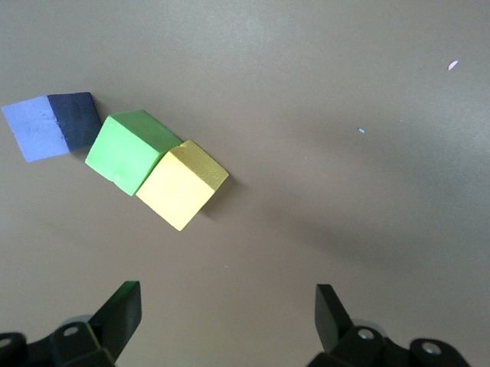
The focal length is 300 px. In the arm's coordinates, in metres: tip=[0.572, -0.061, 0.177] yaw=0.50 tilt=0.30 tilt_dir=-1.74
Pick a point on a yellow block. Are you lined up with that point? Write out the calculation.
Yellow block: pixel (184, 180)
Spot straight below the gripper: (268, 190)
Error right in the image ≈ -0.074 m
Error up in the image ≈ 0.028 m
Image right, in the arm's axes = (cos(yaw), sin(yaw)) = (cos(0.50), sin(0.50)) = (0.878, 0.479)
Image up, in the arm's axes = (-sin(yaw), cos(yaw)) = (-0.479, 0.878)
Move = error right × image right + error up × image up = -0.074 × (0.878, 0.479) + 0.028 × (-0.479, 0.878) = (-0.078, -0.011) m
Target = tip + move = (0.572, -0.061) + (-0.078, -0.011) = (0.494, -0.072) m
Distance to move = √((-0.078)² + (-0.011)²) = 0.079 m
Lined up (within 0.02 m)? 0.079 ≥ 0.02, so no
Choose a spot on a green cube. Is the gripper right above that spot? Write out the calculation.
Green cube: pixel (132, 143)
Spot straight below the gripper: (268, 190)
Error right in the image ≈ -0.123 m
Error up in the image ≈ 0.063 m
Image right, in the arm's axes = (cos(yaw), sin(yaw)) = (cos(0.50), sin(0.50)) = (0.878, 0.479)
Image up, in the arm's axes = (-sin(yaw), cos(yaw)) = (-0.479, 0.878)
Move = error right × image right + error up × image up = -0.123 × (0.878, 0.479) + 0.063 × (-0.479, 0.878) = (-0.138, -0.004) m
Target = tip + move = (0.572, -0.061) + (-0.138, -0.004) = (0.434, -0.065) m
Distance to move = √((-0.138)² + (-0.004)²) = 0.138 m
Lined up (within 0.02 m)? 0.138 ≥ 0.02, so no
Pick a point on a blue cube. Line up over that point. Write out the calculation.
Blue cube: pixel (51, 125)
Spot straight below the gripper: (268, 190)
Error right in the image ≈ -0.210 m
Error up in the image ≈ 0.079 m
Image right, in the arm's axes = (cos(yaw), sin(yaw)) = (cos(0.50), sin(0.50)) = (0.878, 0.479)
Image up, in the arm's axes = (-sin(yaw), cos(yaw)) = (-0.479, 0.878)
Move = error right × image right + error up × image up = -0.210 × (0.878, 0.479) + 0.079 × (-0.479, 0.878) = (-0.222, -0.031) m
Target = tip + move = (0.572, -0.061) + (-0.222, -0.031) = (0.350, -0.092) m
Distance to move = √((-0.222)² + (-0.031)²) = 0.224 m
Already lined up (within 0.02 m)? 0.224 ≥ 0.02, so no
